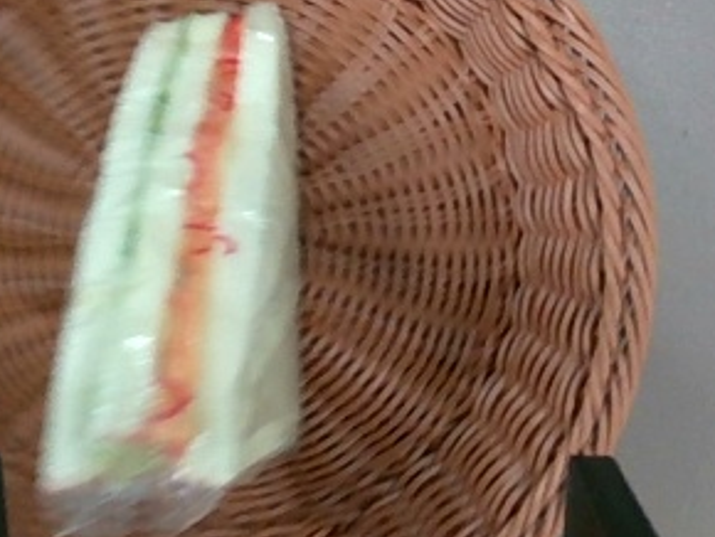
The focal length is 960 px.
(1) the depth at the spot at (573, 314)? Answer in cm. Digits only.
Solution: 30.4
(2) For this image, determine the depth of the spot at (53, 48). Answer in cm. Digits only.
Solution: 32.5
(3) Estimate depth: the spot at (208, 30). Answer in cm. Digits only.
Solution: 29.4
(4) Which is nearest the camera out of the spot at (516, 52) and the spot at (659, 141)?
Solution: spot at (516, 52)
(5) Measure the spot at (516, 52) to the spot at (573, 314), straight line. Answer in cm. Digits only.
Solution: 8.4
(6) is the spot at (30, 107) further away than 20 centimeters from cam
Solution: Yes
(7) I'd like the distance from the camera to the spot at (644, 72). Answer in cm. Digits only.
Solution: 32.4
